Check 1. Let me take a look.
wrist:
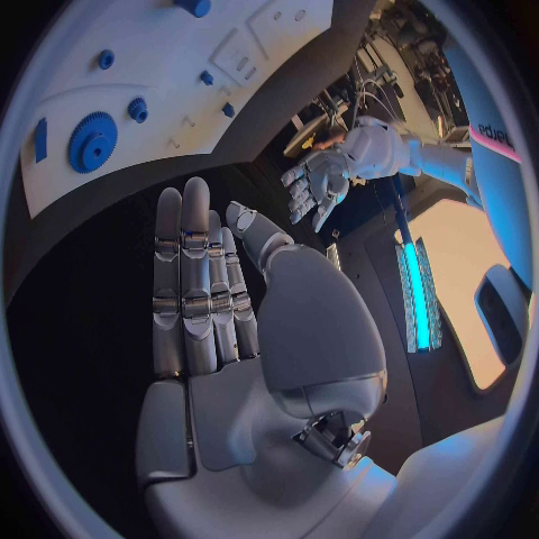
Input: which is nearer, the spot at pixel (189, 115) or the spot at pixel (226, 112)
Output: The spot at pixel (189, 115).
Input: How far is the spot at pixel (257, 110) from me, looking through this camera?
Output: Roughly 32.6cm.
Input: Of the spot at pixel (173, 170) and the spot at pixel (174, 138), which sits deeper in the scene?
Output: Probably the spot at pixel (173, 170).
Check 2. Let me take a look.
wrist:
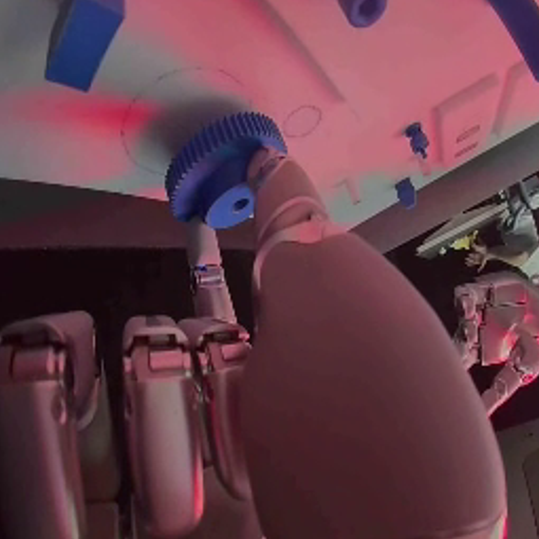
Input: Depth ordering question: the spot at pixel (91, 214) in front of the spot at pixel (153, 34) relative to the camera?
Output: no
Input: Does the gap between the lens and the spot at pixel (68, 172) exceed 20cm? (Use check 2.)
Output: no
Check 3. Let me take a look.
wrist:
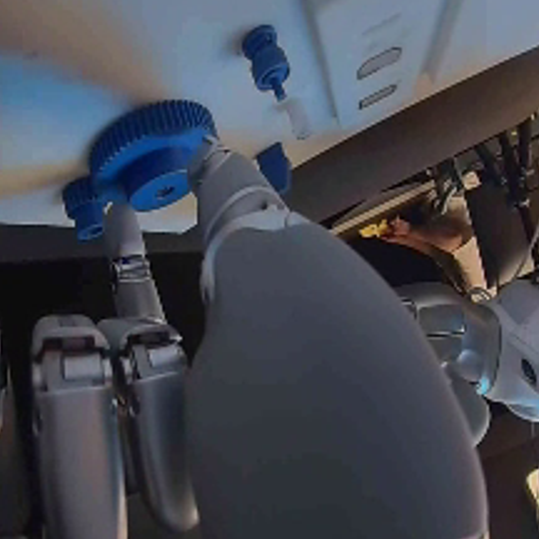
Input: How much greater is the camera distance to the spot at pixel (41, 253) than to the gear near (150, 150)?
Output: Something like 7.7cm.
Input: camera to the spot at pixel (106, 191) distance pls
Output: Somewhere near 13.5cm.
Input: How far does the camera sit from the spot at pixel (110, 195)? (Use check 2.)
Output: Its depth is about 14.6cm.
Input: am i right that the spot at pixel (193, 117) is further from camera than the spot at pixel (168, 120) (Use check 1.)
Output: yes
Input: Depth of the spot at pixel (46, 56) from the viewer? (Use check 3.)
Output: The camera is 7.2cm from the spot at pixel (46, 56).
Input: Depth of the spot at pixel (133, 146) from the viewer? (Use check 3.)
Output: About 11.9cm.
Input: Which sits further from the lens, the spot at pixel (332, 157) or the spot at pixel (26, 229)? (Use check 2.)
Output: That would be the spot at pixel (332, 157).
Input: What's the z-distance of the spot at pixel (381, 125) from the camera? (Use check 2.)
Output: Close to 17.3cm.
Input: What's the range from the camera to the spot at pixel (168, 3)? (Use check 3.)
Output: 8.0cm, roughly.
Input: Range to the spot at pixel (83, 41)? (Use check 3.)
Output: The camera is 7.6cm from the spot at pixel (83, 41).
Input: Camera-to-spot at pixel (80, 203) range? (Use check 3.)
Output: That's 13.7cm.
